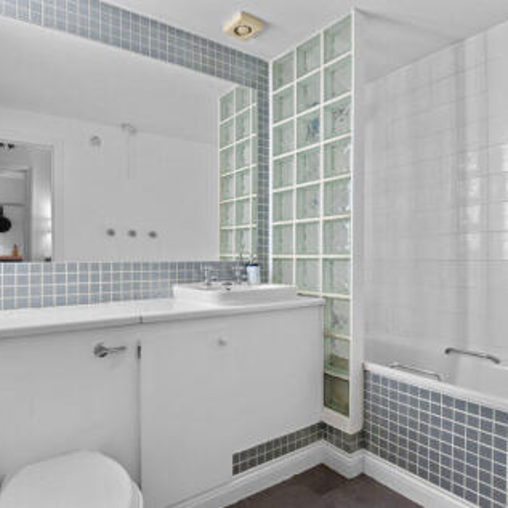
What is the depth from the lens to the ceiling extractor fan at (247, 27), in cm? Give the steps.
Edge pixels: (229, 19), (260, 33)
Real size across the line of sight ≈ 17.8 cm
Size in the image = √((260 - 229)² + (33 - 19)²) = 34 px
Focal length ≈ 360 px
Distance = focal length × real size / size in the image = 360 × 17.8 / 34 = 188.5 cm
